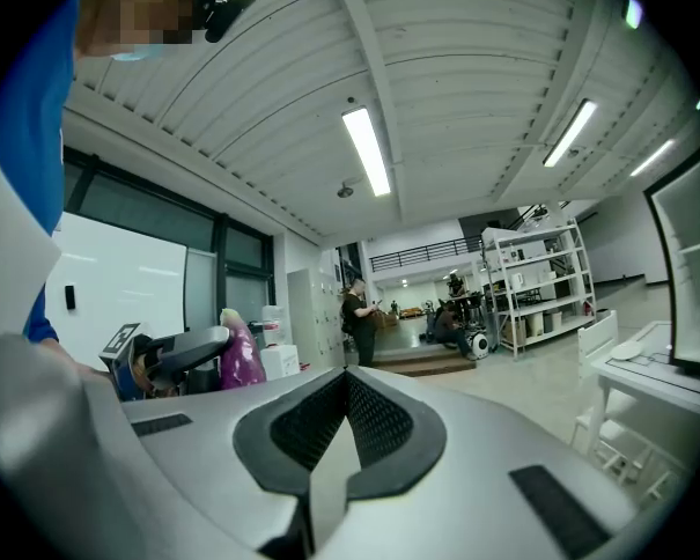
1. Which of point x=290, y=350 or point x=390, y=221 is the shorter distance from the camera?
Point x=290, y=350.
2. In three-dimensional space, how far apart are point x=426, y=378 and point x=284, y=312?
7.3 ft.
3. Depth of point x=465, y=163 from the viewer?
6.6 ft.
4. Could you check which is nearer to the camera, point x=371, y=192 or point x=299, y=266?
Point x=371, y=192.
5. Looking at this photo, what's the depth of point x=426, y=378?
7.5 ft.
6. How much distance separates the camera from point x=284, y=312?
6.3 ft.
7. Report the point-to-point distance between point x=290, y=350 and point x=299, y=266.
5.3 ft.
